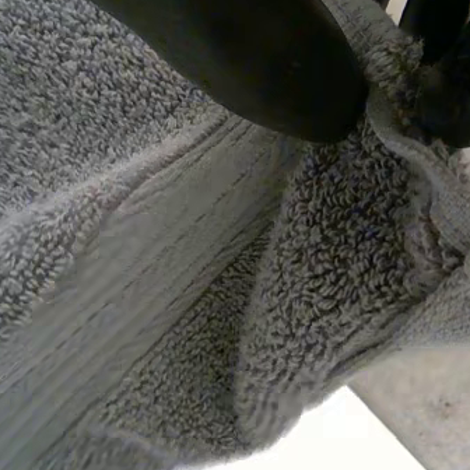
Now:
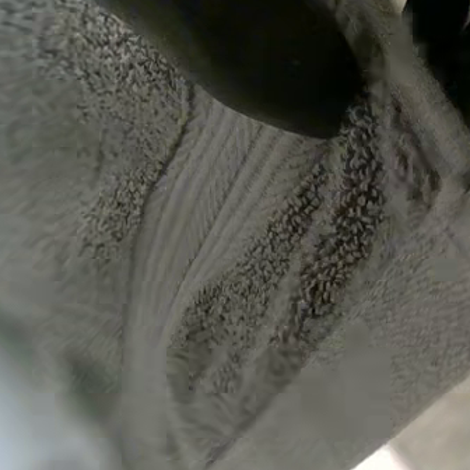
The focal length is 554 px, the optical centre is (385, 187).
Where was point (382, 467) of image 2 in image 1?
out of view
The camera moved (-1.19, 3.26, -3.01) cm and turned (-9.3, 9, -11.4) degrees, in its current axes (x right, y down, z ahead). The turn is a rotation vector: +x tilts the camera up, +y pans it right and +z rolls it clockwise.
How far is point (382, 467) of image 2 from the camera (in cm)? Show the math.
Match in image 1: out of view, so can't triangulate
Estimated depth ≈ 64.3 cm
